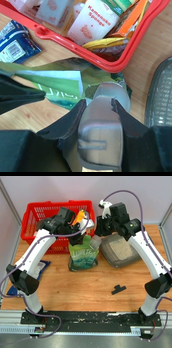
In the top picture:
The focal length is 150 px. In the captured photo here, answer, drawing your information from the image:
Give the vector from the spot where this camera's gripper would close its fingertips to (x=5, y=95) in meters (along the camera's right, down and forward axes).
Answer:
(-0.085, -0.008, 0.009)

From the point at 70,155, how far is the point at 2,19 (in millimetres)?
669

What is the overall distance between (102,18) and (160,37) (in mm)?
207

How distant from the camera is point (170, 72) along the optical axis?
0.328 m

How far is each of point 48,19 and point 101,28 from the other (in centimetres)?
14.4

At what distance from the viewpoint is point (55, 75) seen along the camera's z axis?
0.189m

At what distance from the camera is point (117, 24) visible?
0.324 m

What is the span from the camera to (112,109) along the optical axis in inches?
4.45

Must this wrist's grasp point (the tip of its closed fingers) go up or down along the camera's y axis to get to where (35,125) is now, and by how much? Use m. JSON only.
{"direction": "down", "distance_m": 0.116}

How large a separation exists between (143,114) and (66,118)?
14.38 inches

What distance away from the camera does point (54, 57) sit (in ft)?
1.692

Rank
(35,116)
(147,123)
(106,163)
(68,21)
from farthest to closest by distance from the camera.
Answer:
(35,116) > (68,21) > (147,123) > (106,163)

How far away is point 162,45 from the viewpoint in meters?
0.407

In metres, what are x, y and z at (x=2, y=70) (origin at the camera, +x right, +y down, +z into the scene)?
(-0.096, -0.018, 0.184)

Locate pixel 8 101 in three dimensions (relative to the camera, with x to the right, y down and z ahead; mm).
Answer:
(-79, 16, 164)

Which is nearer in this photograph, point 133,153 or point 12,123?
point 133,153

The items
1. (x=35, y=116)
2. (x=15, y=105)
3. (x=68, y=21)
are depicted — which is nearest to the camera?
(x=15, y=105)

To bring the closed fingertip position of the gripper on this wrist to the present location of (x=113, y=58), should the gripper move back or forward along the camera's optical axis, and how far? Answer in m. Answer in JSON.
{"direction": "forward", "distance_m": 0.177}

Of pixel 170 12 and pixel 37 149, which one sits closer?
pixel 37 149

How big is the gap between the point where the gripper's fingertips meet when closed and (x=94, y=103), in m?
0.021

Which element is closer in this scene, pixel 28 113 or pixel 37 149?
pixel 37 149

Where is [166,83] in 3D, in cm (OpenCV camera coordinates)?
(18.2, -0.6, 33.3)

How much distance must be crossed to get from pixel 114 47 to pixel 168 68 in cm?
13.2

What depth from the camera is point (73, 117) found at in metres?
0.099

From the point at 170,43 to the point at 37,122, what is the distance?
1.545ft

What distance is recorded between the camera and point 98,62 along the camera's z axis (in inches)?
8.40

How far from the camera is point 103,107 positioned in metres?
0.116
